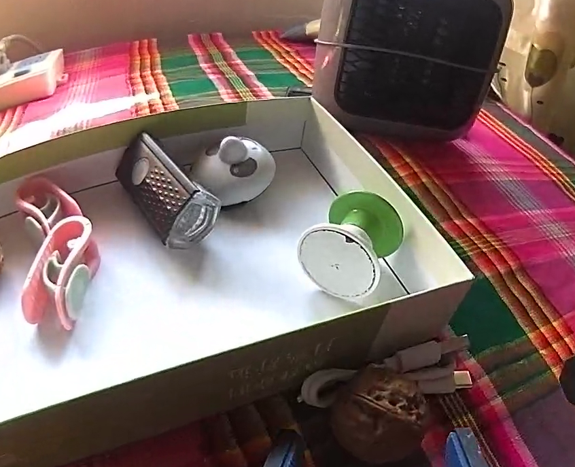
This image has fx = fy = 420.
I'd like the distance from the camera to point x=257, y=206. 20.4 cm
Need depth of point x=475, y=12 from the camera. 21.5 cm
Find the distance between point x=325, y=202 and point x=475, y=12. 15.3 cm
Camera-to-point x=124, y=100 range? 30.4 cm
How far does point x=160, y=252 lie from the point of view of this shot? 17.7 cm
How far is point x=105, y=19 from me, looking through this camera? 45.8 cm
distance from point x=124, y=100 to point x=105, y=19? 26.2 cm
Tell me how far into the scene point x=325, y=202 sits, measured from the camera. 21.2 cm
